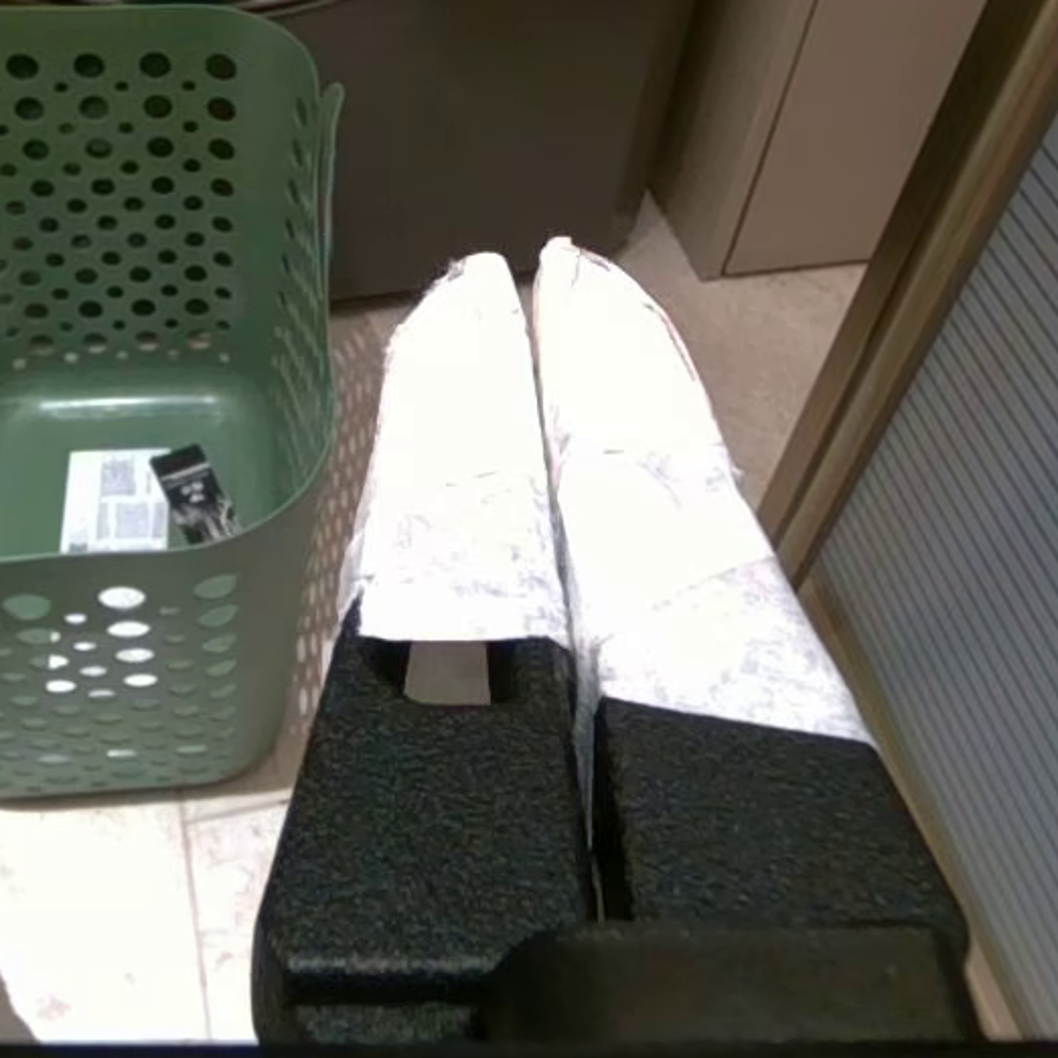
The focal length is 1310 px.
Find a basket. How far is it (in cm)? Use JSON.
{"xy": [7, 422], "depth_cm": 92.2}
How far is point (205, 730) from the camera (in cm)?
68.2
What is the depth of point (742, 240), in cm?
104.1
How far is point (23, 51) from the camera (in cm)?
76.8
